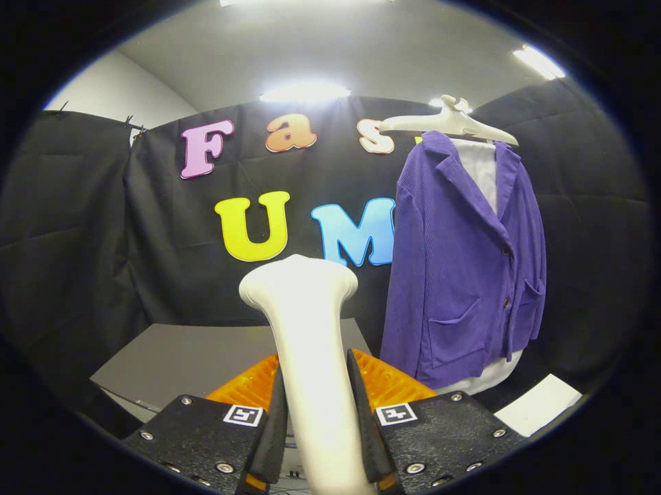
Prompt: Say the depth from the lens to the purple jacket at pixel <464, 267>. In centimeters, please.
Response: Roughly 37.0cm.

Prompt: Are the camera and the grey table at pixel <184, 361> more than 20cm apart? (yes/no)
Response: Yes

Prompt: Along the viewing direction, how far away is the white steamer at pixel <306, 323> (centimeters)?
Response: It's 12.9cm away.

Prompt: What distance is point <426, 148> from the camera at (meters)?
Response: The depth is 0.353m.

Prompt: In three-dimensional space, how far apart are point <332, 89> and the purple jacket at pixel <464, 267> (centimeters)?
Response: Close to 293.4cm.

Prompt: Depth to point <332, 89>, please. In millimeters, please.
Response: I'd say 2155mm.

